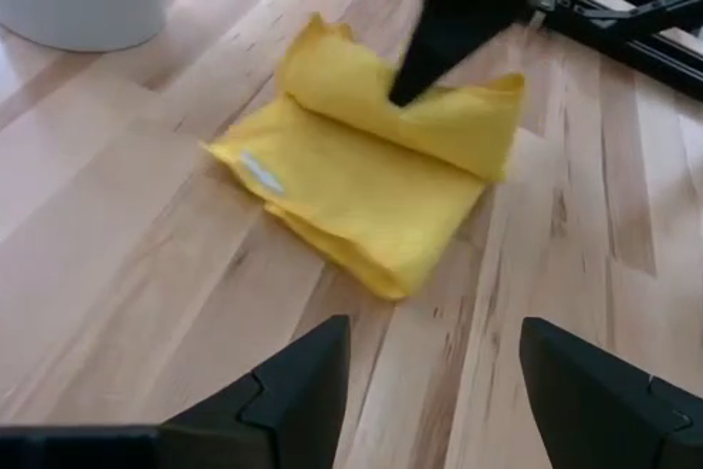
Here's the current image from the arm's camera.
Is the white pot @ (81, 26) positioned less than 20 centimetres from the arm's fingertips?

no

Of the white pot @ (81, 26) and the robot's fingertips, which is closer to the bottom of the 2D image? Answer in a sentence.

The robot's fingertips are nearer the bottom of the 2D image than the white pot @ (81, 26).

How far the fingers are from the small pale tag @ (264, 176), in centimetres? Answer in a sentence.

Measured from the fingertips, the small pale tag @ (264, 176) is 19.3 centimetres away.

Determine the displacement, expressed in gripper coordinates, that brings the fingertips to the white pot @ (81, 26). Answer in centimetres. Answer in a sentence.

Move the gripper 20.0 centimetres left, 9.4 centimetres up and 20.2 centimetres forward.

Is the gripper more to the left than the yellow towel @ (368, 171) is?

no

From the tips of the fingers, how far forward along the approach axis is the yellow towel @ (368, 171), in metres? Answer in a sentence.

In the gripper's forward direction, the gap from the tips to the yellow towel @ (368, 171) measures 0.199 metres.

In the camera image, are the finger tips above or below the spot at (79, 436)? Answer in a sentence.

The finger tips appear above the spot at (79, 436) in the camera image.

